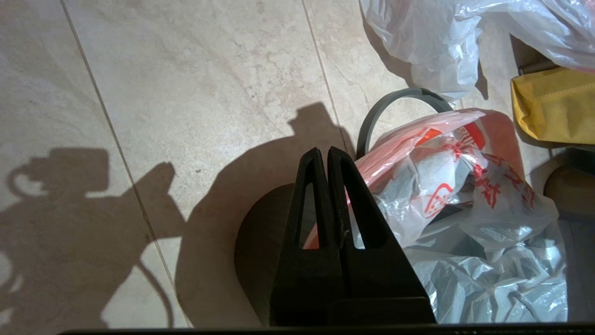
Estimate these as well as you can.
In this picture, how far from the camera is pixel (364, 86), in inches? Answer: 19.8 inches.
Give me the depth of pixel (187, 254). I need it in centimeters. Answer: 38.5 centimeters.
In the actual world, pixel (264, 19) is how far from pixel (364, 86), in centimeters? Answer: 19.0 centimeters.
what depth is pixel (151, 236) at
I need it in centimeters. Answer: 36.9 centimeters.
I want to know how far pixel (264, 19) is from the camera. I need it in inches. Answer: 17.0 inches.
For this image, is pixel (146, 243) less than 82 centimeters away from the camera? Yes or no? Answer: Yes.
